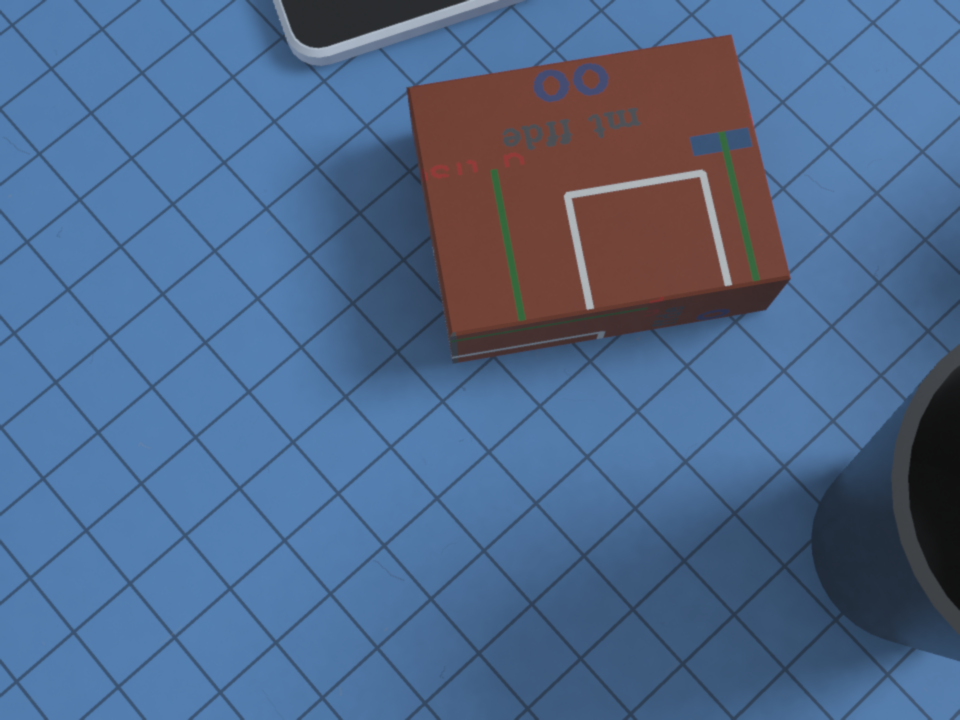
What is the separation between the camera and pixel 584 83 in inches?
12.92

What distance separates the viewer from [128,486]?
33.5 centimetres

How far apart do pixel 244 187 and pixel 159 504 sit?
0.09 m

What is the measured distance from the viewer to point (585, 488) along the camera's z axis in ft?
1.10

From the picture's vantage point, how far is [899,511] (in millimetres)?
232

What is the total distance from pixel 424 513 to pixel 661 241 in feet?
0.30

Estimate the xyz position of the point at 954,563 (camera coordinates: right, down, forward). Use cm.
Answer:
(12.1, 5.2, 32.5)

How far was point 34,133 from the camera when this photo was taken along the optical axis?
0.36m

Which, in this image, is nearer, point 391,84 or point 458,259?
point 458,259

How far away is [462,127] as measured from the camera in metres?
0.33

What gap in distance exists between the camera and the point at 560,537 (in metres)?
0.33

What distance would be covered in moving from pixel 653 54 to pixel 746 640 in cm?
15.2

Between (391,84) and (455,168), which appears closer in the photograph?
(455,168)

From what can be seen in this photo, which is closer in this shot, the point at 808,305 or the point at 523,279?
the point at 523,279

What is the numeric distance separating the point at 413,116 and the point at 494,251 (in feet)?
0.14

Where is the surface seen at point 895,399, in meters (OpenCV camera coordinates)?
(0.110, 0.010, 0.340)

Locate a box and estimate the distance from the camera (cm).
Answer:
(595,198), 32.1 cm

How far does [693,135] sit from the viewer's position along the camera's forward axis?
12.78 inches
